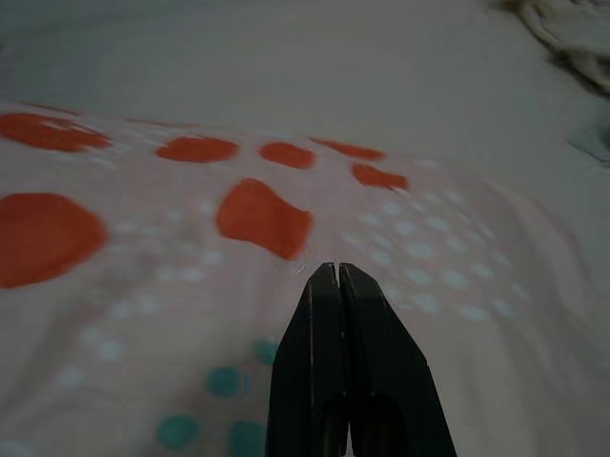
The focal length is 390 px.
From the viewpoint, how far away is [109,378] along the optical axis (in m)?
0.15

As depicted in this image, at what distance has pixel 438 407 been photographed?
0.07 m

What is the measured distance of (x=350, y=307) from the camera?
84 mm

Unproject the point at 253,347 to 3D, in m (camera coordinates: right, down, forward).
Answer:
(-0.021, 0.053, 0.165)

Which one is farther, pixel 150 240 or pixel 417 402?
pixel 150 240

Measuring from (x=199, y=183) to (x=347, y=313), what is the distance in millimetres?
164

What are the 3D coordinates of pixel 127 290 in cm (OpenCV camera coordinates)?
(-7.7, 3.0, 16.9)

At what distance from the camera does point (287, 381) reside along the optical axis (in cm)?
6.9

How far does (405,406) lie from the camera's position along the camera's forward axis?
6.4 cm

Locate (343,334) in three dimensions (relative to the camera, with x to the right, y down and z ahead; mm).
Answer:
(8, 22, 78)

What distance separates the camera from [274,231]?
21.1 centimetres

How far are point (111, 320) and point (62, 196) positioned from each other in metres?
0.08

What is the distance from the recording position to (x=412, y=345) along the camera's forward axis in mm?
76

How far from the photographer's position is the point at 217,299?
0.582 ft

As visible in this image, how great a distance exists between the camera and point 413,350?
0.246 ft

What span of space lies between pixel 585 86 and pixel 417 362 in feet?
2.34

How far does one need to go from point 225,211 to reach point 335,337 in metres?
0.14

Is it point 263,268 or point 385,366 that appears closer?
point 385,366

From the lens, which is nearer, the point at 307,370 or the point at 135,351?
the point at 307,370

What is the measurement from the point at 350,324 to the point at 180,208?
149 millimetres
